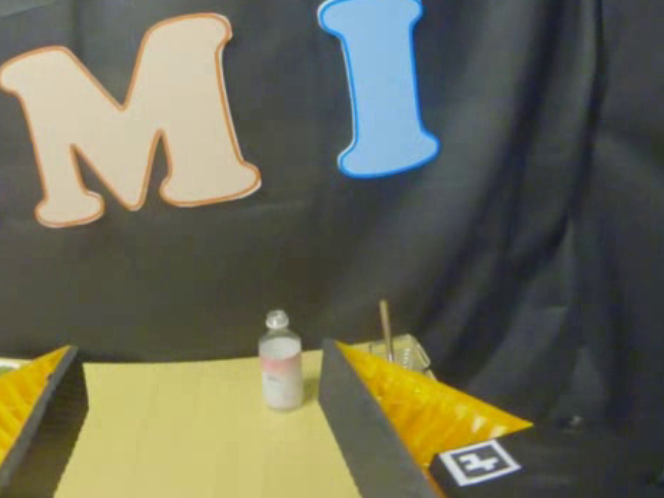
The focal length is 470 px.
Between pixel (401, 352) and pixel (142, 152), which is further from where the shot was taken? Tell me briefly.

It would be pixel (401, 352).

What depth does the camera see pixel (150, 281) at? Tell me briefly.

That's 27.7 in.

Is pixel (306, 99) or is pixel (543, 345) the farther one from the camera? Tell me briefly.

Probably pixel (543, 345).

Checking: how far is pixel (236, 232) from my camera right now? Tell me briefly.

Around 27.0 in.

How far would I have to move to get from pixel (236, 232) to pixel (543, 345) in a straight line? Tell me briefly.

I'd say 25.5 in.

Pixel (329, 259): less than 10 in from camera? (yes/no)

no

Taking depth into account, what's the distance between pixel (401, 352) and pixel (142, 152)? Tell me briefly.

Somewhere around 20.9 in.

